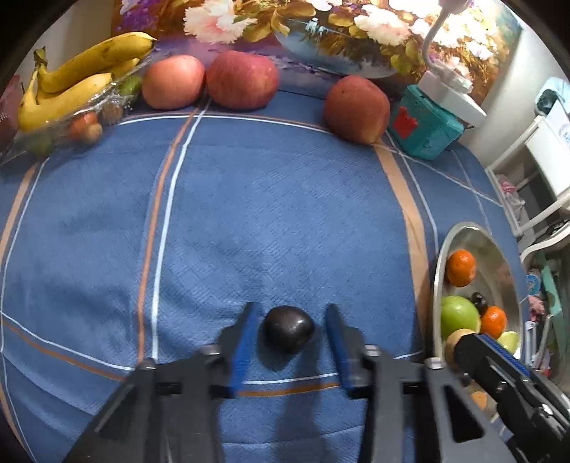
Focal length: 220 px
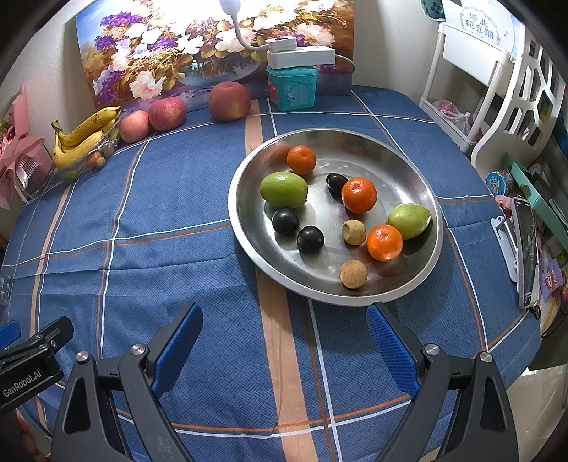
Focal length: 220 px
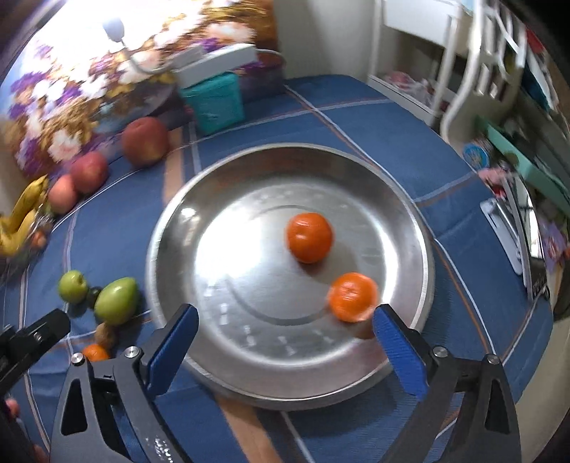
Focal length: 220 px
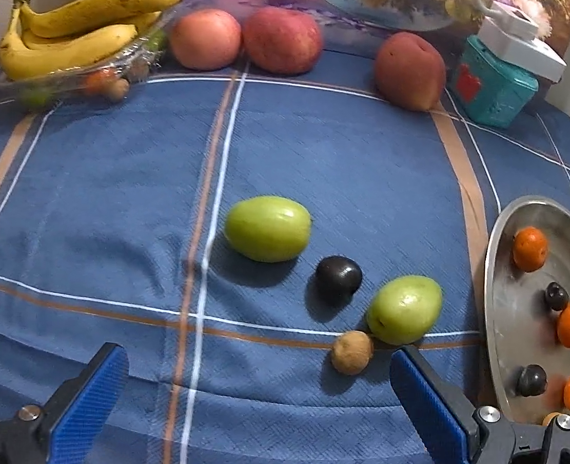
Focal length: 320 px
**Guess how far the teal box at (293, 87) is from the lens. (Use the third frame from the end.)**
0.301 m

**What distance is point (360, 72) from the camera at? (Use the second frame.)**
0.397 m

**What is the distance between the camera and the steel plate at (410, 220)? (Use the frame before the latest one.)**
0.164 m

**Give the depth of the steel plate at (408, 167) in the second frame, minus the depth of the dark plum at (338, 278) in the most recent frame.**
0.055 m

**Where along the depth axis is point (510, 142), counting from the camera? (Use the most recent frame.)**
0.294 m

